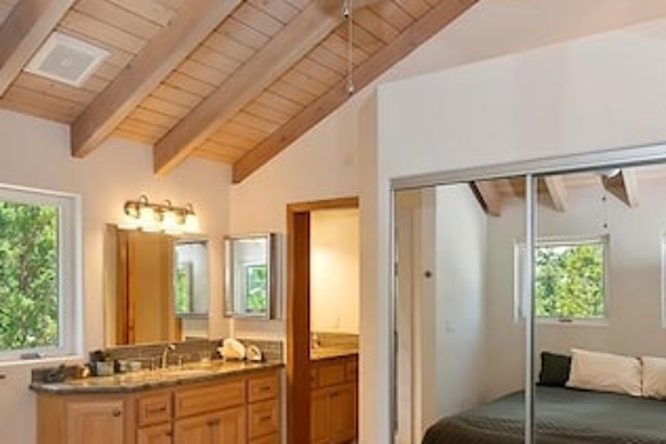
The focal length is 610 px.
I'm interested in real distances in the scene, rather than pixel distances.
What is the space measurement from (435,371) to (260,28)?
7.43 ft

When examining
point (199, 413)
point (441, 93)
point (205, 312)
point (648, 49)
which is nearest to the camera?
point (648, 49)

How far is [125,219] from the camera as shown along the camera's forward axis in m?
4.20

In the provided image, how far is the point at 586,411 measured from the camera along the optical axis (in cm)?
286

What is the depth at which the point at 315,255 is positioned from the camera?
20.2 feet

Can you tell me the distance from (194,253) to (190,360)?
81cm

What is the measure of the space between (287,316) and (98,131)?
1.81 metres

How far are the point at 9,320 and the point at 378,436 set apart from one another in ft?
7.49

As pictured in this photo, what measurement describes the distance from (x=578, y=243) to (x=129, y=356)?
9.63 ft

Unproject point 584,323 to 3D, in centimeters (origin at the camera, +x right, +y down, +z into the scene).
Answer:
(121, 49, 285)

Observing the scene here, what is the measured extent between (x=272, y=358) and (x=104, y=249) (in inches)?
57.4

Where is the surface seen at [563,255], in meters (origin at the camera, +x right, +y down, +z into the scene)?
(1.11, 0.17, 2.87)

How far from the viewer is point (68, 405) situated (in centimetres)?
341

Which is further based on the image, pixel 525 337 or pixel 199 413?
pixel 199 413

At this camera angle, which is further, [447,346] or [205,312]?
[205,312]

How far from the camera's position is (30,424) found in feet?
11.7

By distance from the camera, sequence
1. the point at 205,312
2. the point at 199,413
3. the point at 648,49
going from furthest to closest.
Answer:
the point at 205,312
the point at 199,413
the point at 648,49

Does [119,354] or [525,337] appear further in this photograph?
[119,354]

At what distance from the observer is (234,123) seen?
178 inches

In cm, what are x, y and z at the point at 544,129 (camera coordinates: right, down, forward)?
(98, -42, 284)

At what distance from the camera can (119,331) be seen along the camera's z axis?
4.08m

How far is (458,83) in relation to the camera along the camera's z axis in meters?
3.14

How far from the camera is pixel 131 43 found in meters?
3.50
